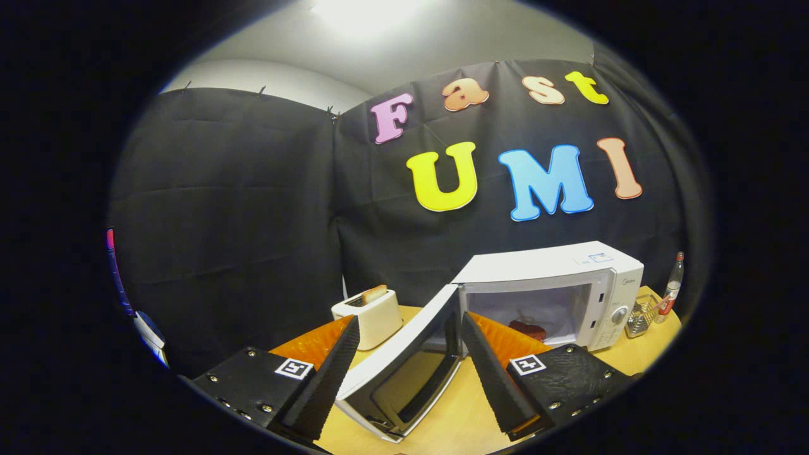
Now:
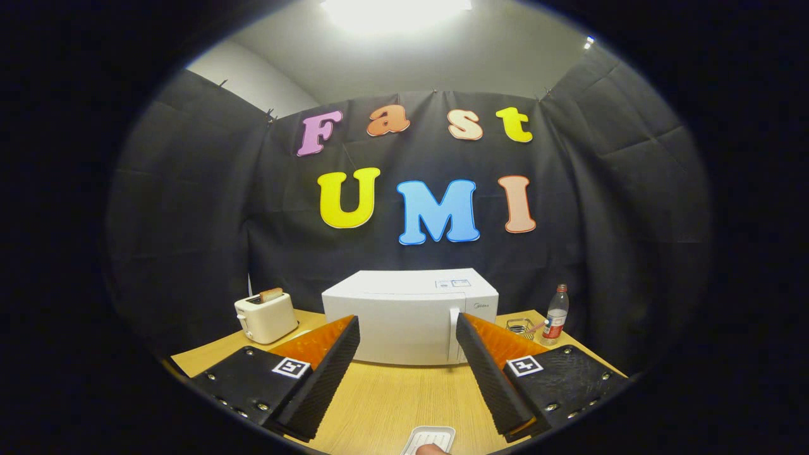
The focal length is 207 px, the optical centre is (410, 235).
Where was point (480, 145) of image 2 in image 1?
[566, 109]
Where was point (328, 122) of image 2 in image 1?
[400, 106]
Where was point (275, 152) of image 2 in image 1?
[351, 144]
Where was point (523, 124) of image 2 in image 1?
[594, 86]
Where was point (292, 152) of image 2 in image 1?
[369, 141]
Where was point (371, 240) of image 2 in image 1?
[478, 221]
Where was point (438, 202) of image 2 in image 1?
[546, 170]
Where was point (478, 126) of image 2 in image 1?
[556, 90]
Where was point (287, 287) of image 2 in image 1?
[390, 284]
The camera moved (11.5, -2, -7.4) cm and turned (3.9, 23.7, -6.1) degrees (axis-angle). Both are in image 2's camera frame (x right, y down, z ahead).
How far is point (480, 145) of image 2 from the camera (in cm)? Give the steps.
In image 1: (566, 109)
Lens distortion: too large to triangulate
Depth by eye ~ 84.7 cm
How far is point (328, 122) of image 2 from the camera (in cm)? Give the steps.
In image 1: (400, 106)
Lens distortion: too large to triangulate
Depth by eye ~ 93.5 cm
